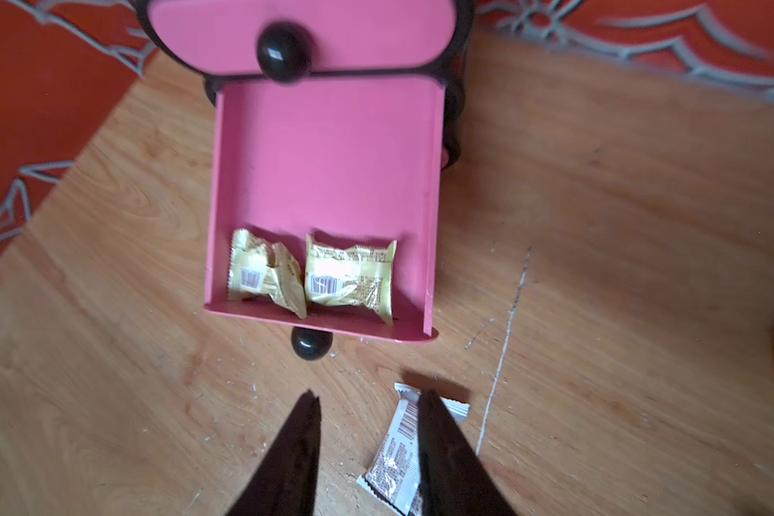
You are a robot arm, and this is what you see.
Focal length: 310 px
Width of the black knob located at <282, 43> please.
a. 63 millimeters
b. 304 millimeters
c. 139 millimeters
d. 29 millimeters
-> d
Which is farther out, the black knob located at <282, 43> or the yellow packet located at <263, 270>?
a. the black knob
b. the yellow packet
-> b
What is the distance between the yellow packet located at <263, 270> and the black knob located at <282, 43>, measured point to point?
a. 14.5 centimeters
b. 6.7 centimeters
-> a
